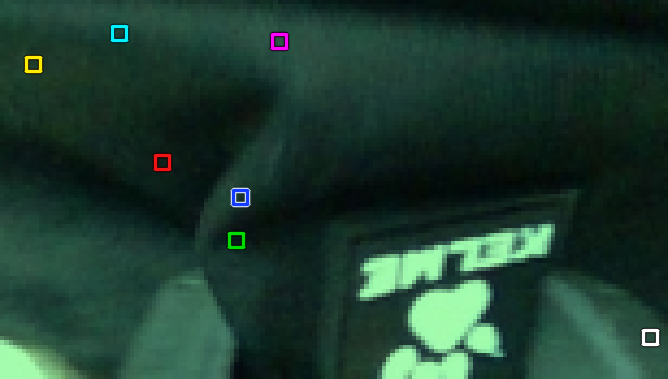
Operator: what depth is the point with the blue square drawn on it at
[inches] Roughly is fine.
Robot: 3 in
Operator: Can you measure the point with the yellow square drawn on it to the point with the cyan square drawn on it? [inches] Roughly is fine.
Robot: 1 in
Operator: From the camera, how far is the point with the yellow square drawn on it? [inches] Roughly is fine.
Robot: 4 in
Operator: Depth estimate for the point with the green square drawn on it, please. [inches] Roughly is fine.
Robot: 3 in
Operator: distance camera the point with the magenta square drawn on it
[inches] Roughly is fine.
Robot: 3 in
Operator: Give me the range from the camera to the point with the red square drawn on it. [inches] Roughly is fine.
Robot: 3 in
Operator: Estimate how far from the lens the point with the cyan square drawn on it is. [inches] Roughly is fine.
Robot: 3 in
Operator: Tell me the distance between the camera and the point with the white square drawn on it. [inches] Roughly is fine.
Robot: 3 in
